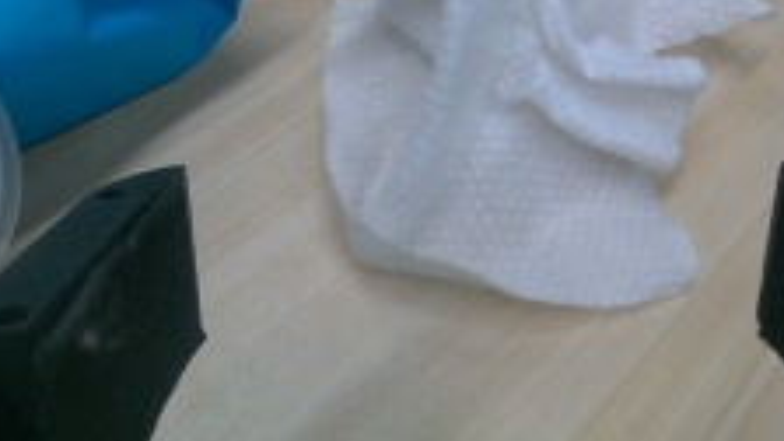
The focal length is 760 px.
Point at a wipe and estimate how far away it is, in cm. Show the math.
Pixel: (523, 117)
Endpoints: (330, 29), (685, 125)
Span in the image = √((685 − 330)² + (125 − 29)²) = 368 px
Actual span ≈ 9.9 cm
Distance from the camera = focal length × actual span ÷ span in the image = 760 × 9.9 ÷ 368 = 20.4 cm
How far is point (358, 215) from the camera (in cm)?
17.9
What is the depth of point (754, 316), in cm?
18.7
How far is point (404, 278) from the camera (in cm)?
17.8
